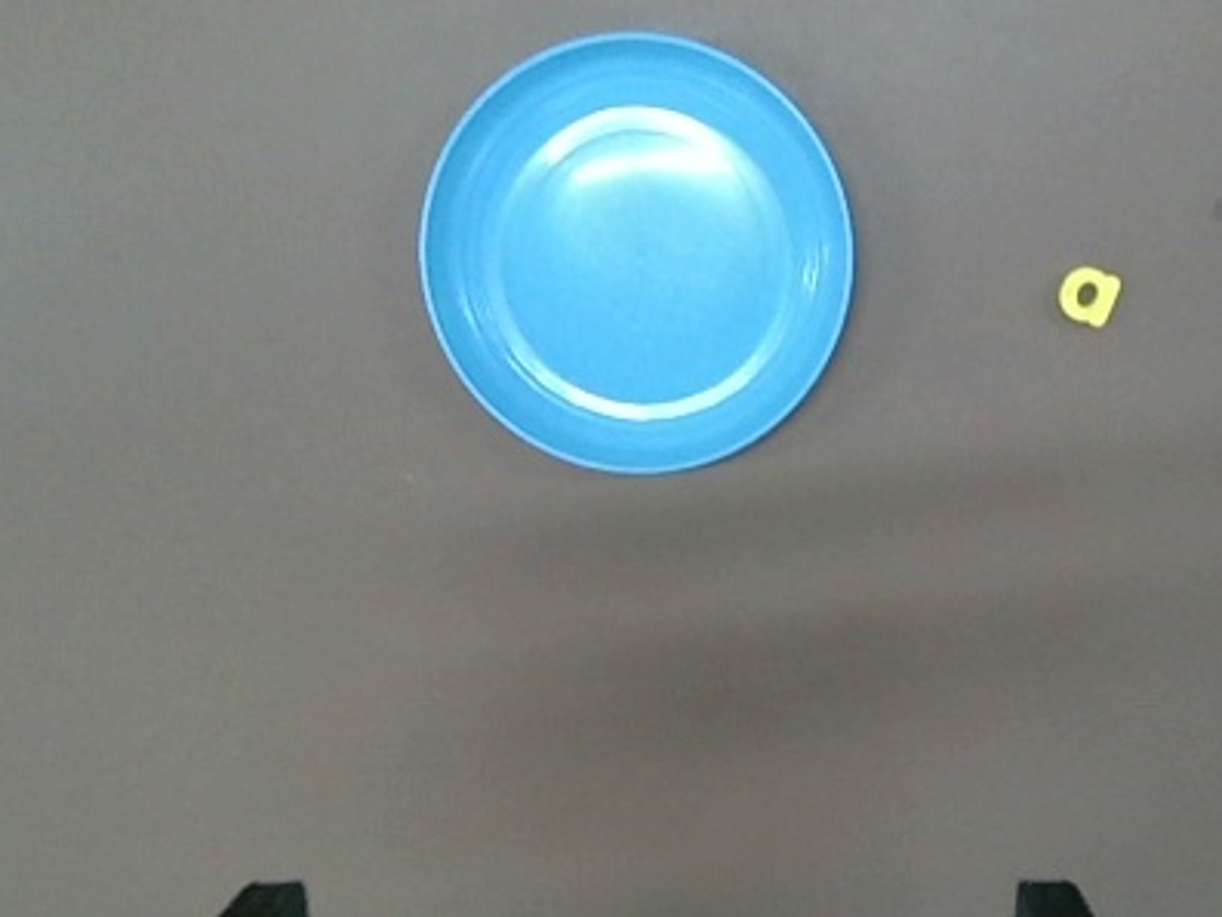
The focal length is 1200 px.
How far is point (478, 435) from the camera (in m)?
0.584
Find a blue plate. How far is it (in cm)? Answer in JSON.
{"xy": [632, 241], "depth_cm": 55.6}
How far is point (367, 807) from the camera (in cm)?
62.7
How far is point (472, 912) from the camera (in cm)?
63.7
